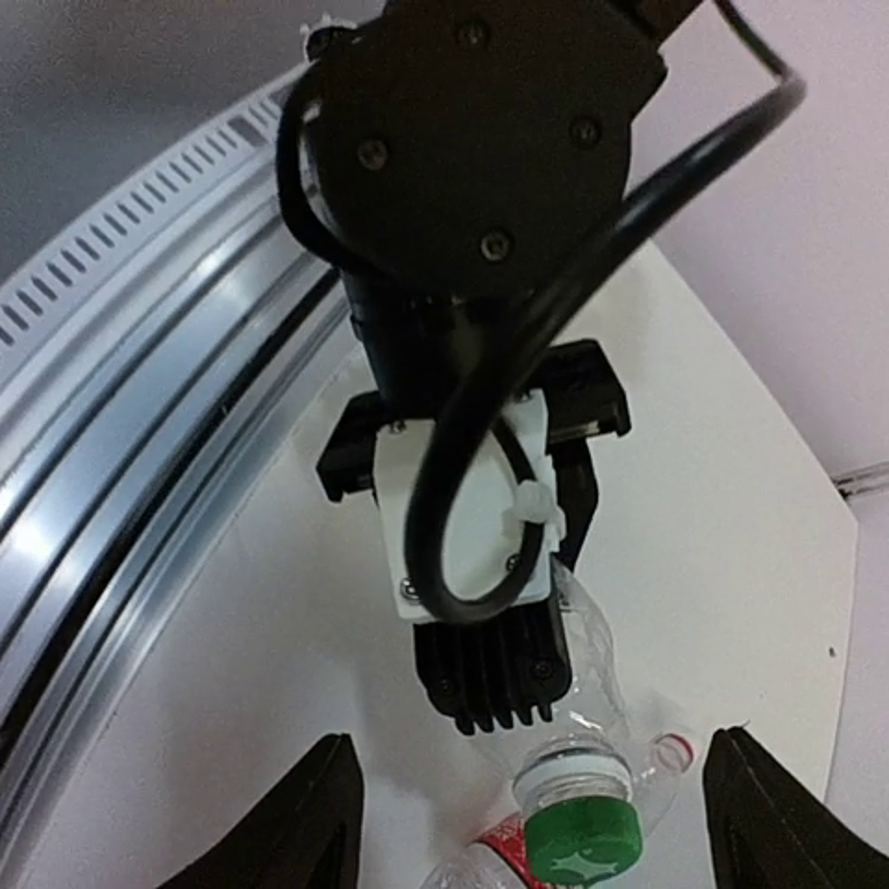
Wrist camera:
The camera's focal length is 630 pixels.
<question>If pixel size alone were used to judge real size, would that method underestimate or overestimate the green cap at (582, 841) relative to the bottle at (495, 862)? Format: JSON</question>
<answer>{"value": "overestimate"}</answer>
<question>Pulled directly away from the camera, would the green cap at (582, 841) lead the way ahead of the bottle at (495, 862)? Format: JSON</question>
<answer>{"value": "no"}</answer>
<question>Is there more horizontal room between the green cap at (582, 841) and the left edge of the photo than between it and the right edge? Format: JSON</question>
<answer>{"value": "yes"}</answer>
